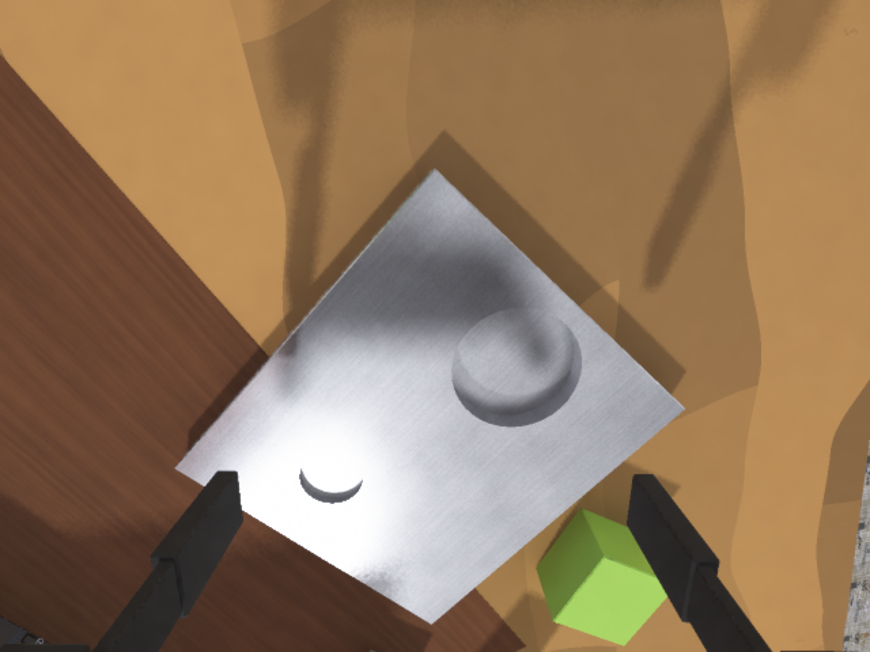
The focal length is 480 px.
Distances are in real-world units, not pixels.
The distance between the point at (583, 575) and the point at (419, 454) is 7.4 centimeters.
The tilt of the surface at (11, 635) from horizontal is 90°.
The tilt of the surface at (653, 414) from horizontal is 0°.
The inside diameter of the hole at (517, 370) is 4.3 centimeters.
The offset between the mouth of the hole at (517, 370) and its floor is 0.8 centimeters.
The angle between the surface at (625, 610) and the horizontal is 0°.
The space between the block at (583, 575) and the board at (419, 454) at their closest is 1.2 centimeters.
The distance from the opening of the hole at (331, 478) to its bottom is 0.3 centimeters.
